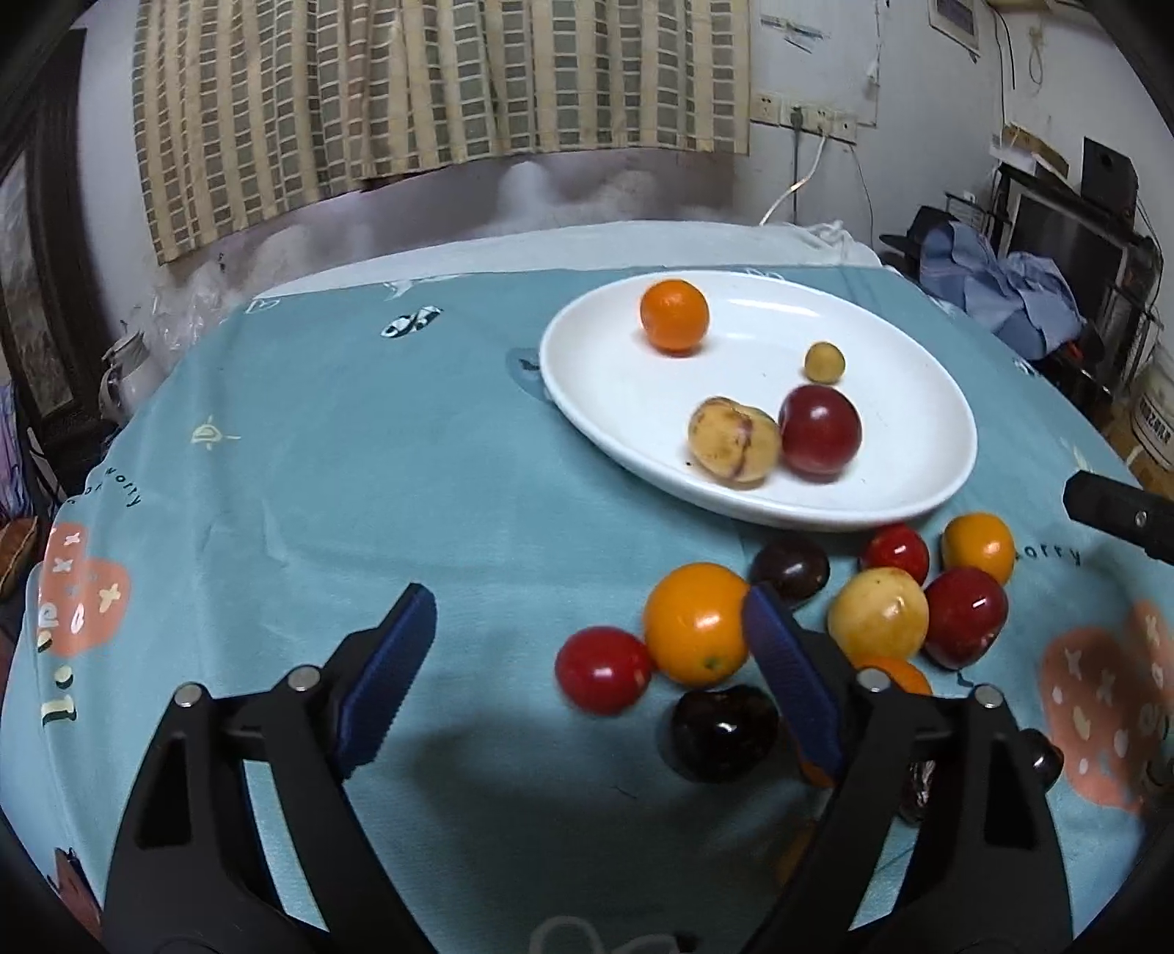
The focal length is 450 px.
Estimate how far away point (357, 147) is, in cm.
59.7
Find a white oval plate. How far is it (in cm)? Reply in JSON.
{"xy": [918, 412], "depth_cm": 22.2}
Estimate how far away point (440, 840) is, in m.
0.10
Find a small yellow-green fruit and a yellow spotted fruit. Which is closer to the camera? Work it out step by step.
Small yellow-green fruit: pixel (824, 362), depth ~ 24.2 cm
Yellow spotted fruit: pixel (732, 439), depth ~ 17.4 cm
Compare the depths: 17.4 < 24.2
Closer to the camera: yellow spotted fruit
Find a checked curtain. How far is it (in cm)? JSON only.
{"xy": [441, 96], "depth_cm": 59.2}
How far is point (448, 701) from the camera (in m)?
0.13
